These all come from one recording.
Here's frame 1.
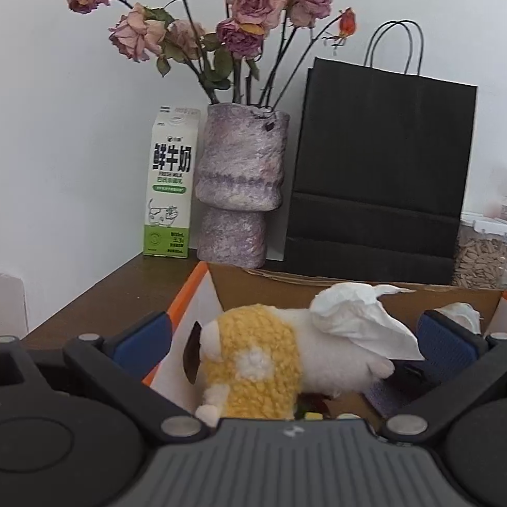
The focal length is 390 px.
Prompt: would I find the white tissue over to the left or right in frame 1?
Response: right

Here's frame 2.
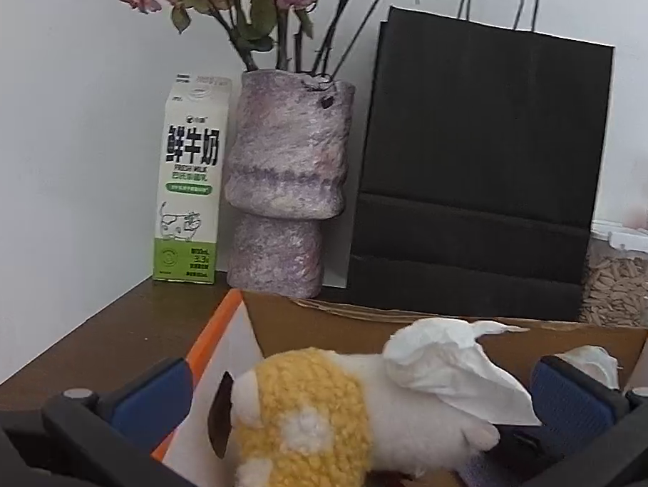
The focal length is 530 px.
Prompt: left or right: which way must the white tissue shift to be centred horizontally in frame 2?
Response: left

